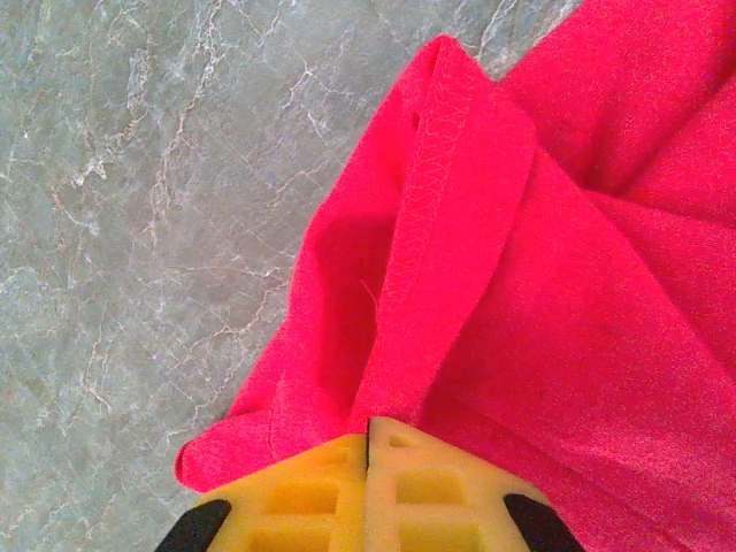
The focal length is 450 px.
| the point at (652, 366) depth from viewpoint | 9 cm |
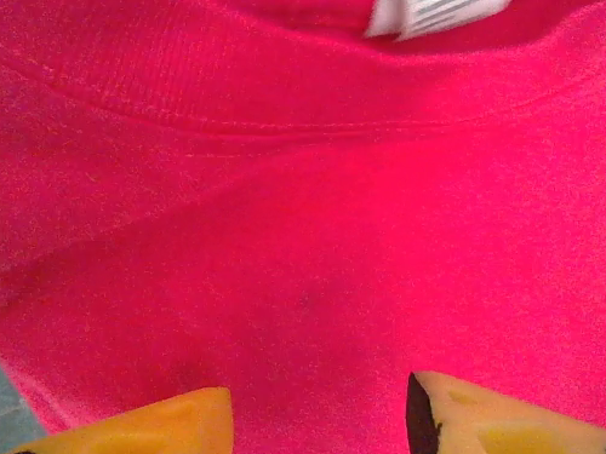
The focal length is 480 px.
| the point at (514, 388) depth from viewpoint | 14 cm |
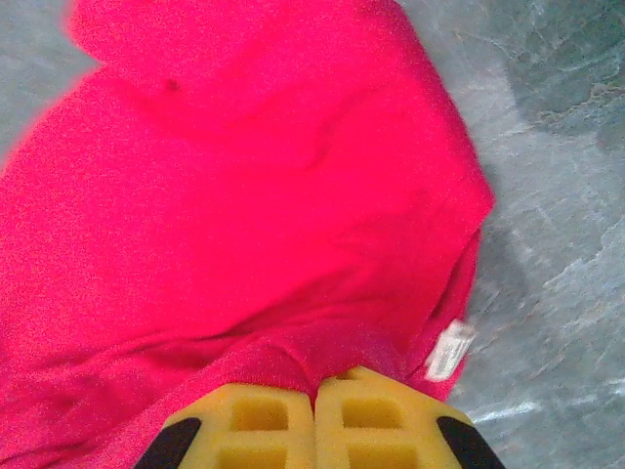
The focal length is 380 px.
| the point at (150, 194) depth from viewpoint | 25 cm |
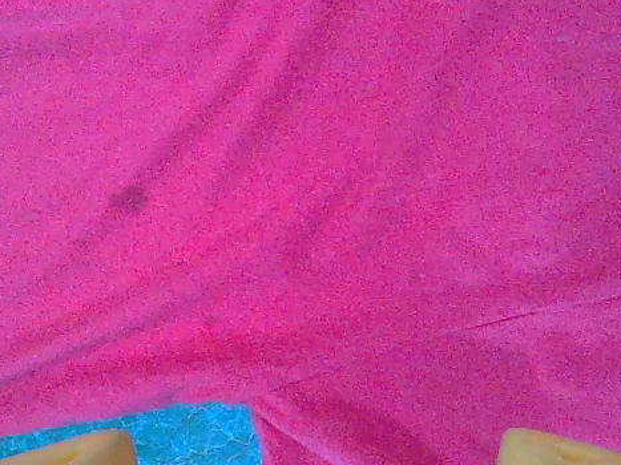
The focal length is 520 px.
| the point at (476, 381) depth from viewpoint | 19 cm |
